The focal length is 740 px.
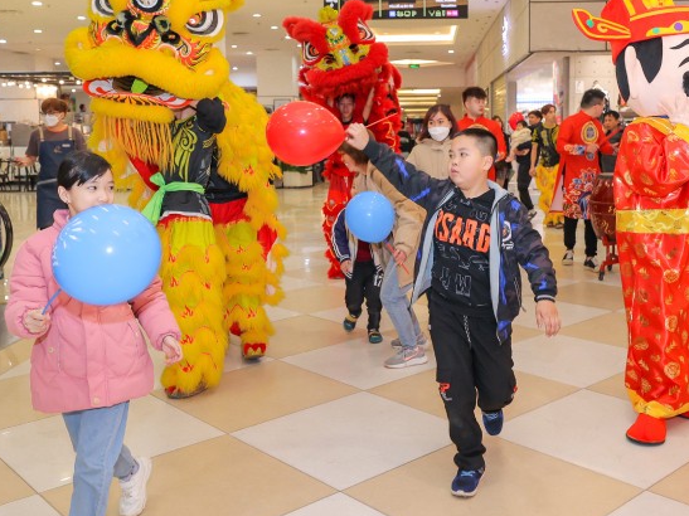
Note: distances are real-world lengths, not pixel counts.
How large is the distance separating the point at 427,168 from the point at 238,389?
4.77ft

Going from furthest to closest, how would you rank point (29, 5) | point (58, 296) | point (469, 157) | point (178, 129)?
point (29, 5), point (178, 129), point (469, 157), point (58, 296)

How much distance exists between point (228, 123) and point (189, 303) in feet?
2.99

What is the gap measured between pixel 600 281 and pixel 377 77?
2540 millimetres

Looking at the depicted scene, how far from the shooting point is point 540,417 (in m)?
3.11

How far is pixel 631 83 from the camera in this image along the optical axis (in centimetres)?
291

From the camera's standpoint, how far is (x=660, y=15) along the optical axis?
9.27 feet

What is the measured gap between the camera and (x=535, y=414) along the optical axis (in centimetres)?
314

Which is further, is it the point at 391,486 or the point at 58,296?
the point at 391,486

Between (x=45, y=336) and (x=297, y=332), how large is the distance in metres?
2.67

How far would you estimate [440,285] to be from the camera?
8.26 feet

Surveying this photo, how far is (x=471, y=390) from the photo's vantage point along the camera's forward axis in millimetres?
2483

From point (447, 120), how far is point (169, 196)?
1477 millimetres

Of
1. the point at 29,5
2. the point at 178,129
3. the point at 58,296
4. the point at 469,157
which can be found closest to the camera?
the point at 58,296

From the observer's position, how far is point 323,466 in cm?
269

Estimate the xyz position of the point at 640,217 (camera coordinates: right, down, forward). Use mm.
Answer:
(1134, -157, 2789)

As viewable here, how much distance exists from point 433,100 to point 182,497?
34.2 meters

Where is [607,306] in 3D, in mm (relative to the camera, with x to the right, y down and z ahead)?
(1847, 340, 5134)

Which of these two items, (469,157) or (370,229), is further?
(370,229)

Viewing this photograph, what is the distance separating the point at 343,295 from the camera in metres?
5.66

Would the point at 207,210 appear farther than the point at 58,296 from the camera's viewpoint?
Yes

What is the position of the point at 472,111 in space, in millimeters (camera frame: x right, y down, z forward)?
(894, -1021, 5085)

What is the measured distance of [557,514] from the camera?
7.59 ft
